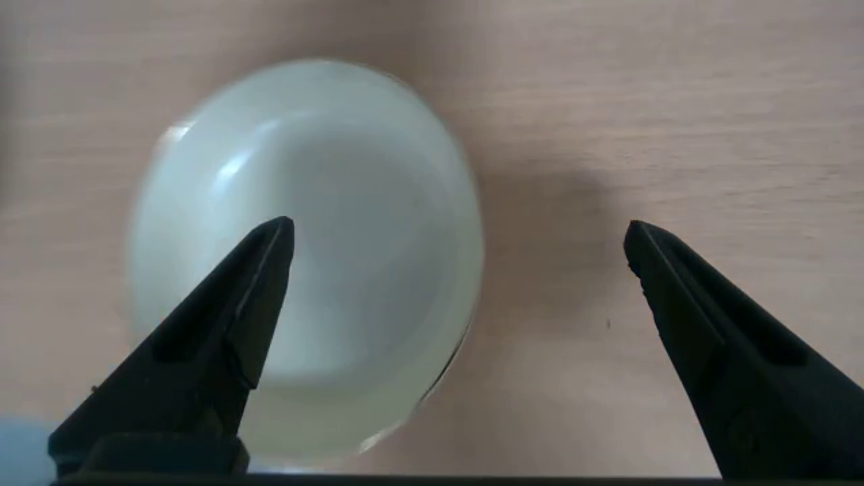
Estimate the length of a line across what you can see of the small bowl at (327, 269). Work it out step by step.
Actual size ≈ 14.1 cm
Opposite edges: (179, 123), (438, 379)
Apparent size = √((438 − 179)² + (379 − 123)²) = 364 px
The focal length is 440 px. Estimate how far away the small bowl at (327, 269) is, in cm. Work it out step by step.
Distance from the camera = focal length × actual size ÷ apparent size = 440 × 14.1 ÷ 364 = 17.0 cm
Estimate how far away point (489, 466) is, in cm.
14.6
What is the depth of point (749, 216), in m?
0.139
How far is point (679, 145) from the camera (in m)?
0.148
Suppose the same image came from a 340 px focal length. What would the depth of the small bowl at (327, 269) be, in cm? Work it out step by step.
Distance from the camera = focal length × actual size ÷ apparent size = 340 × 14.1 ÷ 364 = 13.2 cm
